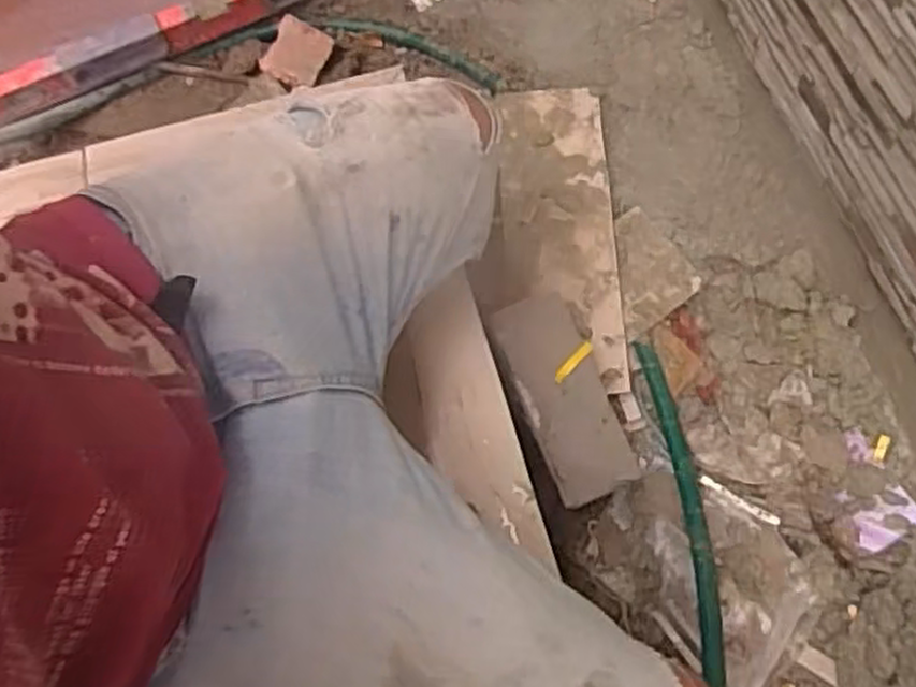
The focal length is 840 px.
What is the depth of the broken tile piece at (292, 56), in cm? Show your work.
Opposite edges: (314, 26), (281, 88)
True size ≈ 8.8 cm
Size in the image = √((314 − 281)² + (88 − 26)²) = 70 px
Depth = focal length × true size ÷ size in the image = 840 × 8.8 ÷ 70 = 105.6 cm
